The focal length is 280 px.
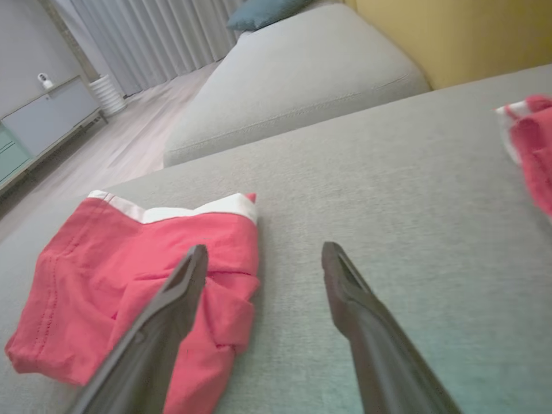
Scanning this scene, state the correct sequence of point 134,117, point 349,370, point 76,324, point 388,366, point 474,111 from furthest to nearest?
point 134,117 > point 474,111 > point 76,324 > point 349,370 > point 388,366

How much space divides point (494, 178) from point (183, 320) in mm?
210

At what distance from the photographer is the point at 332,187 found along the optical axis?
23.8cm

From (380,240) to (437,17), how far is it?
47.5 centimetres

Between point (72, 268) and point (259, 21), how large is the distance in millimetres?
1529

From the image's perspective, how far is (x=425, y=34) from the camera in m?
0.530

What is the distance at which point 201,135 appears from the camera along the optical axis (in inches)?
23.26

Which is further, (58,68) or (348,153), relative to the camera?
(58,68)

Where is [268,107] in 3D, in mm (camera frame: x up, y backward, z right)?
(189, -560, -15)

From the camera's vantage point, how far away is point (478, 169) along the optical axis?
20.3 cm

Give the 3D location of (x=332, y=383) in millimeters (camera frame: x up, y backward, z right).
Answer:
(-85, -130, 27)

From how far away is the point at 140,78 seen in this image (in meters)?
3.627

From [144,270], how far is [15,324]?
18.9 cm

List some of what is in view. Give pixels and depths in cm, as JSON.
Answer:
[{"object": "garment", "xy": [122, 252], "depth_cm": 20.3}]

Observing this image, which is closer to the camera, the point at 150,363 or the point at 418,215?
the point at 150,363

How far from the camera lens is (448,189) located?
0.197 metres

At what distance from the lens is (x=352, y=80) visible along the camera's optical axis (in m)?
0.531

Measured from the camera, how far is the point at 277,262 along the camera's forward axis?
194 mm
